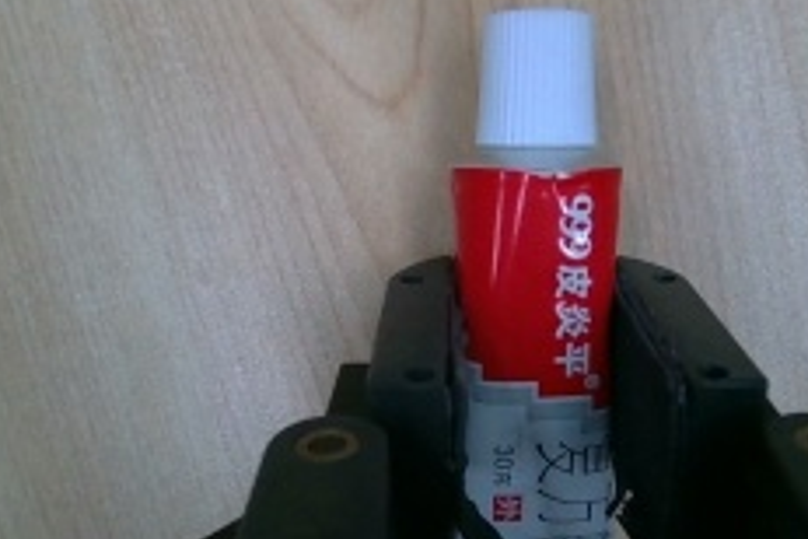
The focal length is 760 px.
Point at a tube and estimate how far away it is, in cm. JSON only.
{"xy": [536, 463], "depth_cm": 8.3}
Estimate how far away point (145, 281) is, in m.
0.11
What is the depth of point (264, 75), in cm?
10.5
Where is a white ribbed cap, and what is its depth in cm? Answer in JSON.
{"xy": [536, 89], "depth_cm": 8.0}
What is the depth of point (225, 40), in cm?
10.4
